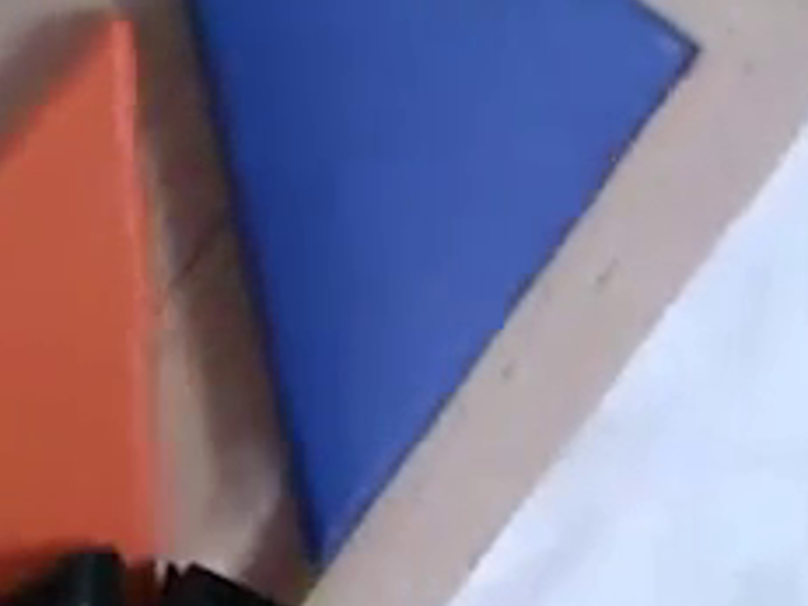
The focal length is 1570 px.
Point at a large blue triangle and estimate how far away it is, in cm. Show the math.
Location: (397, 232)
Endpoints: (211, 109), (651, 11)
Apparent span = √((651 - 211)² + (109 - 11)²) = 451 px
Physical span ≈ 3.3 cm
Distance from the camera = focal length × physical span / apparent span = 1570 × 3.3 / 451 = 11.5 cm
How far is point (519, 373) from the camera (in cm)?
12.2
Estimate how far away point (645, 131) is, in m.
0.117
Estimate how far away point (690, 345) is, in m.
0.124
